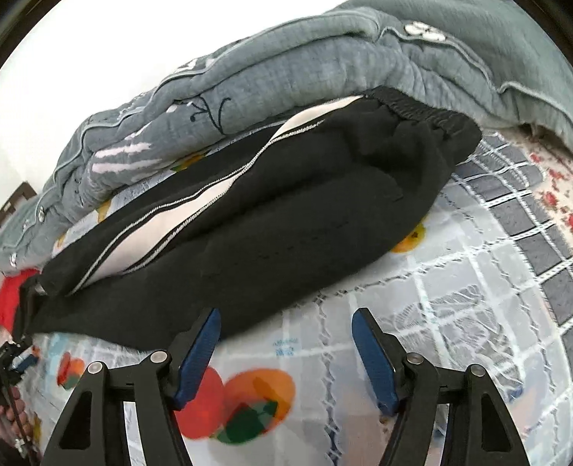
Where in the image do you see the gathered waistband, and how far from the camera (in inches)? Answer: column 426, row 109, 7.0 inches
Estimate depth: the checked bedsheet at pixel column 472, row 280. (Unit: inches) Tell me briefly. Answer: Looks like 4.1 inches.
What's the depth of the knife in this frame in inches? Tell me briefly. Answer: I don't see the knife anywhere in the frame.
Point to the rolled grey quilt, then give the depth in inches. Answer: column 320, row 67, 10.1 inches
